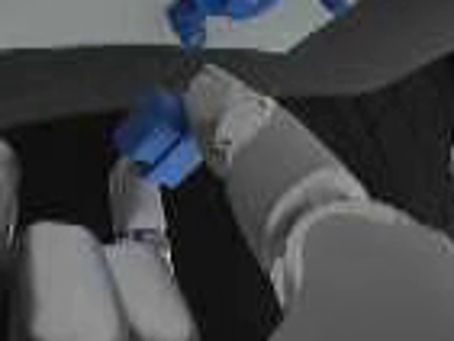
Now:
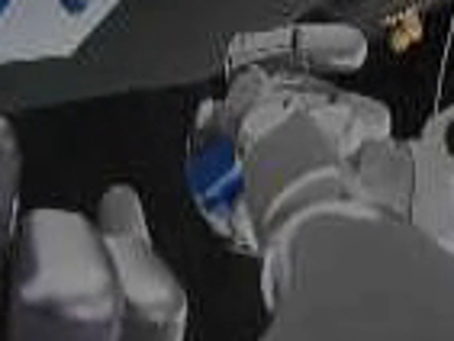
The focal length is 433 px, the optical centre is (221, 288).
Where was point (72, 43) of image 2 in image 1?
[295, 41]
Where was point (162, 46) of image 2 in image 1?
[355, 57]
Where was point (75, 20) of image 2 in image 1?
[308, 20]
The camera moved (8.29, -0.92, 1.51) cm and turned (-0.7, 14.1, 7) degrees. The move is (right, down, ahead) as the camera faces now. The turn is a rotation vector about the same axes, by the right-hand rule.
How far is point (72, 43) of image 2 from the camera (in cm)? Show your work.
In image 1: (295, 41)
Lens distortion: too large to triangulate
Depth ≈ 33.6 cm
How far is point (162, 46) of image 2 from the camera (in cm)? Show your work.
In image 1: (355, 57)
Lens distortion: too large to triangulate
Depth ≈ 48.7 cm
